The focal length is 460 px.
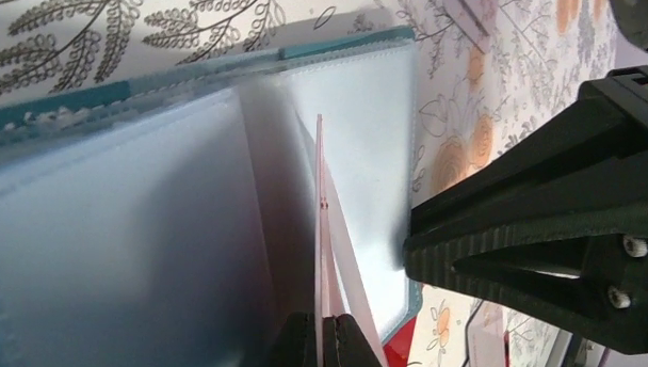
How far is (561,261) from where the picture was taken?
0.164 meters

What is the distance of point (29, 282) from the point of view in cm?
6.6

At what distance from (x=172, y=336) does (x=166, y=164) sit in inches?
1.30

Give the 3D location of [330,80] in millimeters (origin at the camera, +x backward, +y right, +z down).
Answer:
(-110, 2, -25)

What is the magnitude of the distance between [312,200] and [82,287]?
0.184 ft

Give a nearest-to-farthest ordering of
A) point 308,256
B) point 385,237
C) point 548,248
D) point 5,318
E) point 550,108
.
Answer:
point 5,318, point 308,256, point 385,237, point 548,248, point 550,108

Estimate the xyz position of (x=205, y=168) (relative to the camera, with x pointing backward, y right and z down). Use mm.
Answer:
(-90, -23, -3)

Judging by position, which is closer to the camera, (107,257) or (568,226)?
(107,257)

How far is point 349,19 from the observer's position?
0.130 metres

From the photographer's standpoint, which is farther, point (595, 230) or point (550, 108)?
point (550, 108)

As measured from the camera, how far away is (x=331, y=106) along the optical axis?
0.111 metres

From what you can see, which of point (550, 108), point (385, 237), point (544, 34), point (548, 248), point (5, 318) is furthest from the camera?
point (550, 108)

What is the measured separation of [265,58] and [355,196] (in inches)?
1.73

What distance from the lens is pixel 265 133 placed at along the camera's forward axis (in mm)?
99

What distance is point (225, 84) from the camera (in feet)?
0.297

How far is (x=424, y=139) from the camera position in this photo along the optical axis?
0.581ft

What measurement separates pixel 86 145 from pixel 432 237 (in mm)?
107

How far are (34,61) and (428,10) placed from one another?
0.136 m

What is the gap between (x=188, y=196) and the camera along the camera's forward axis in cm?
8.8

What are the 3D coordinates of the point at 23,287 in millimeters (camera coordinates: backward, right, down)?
(-65, -43, 15)

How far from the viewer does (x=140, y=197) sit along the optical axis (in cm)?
8.0

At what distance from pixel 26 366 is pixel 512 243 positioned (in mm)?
122

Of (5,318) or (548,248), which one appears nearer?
(5,318)
